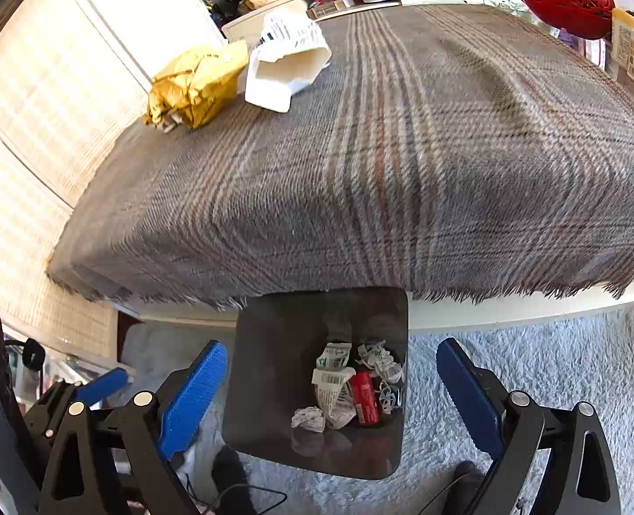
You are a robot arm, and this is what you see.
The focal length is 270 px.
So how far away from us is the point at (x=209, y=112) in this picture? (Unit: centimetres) approx. 24.5 cm
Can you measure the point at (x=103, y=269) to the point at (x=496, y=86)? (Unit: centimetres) approx. 44.8 cm
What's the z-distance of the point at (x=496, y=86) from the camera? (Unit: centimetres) approx. 12.8 cm
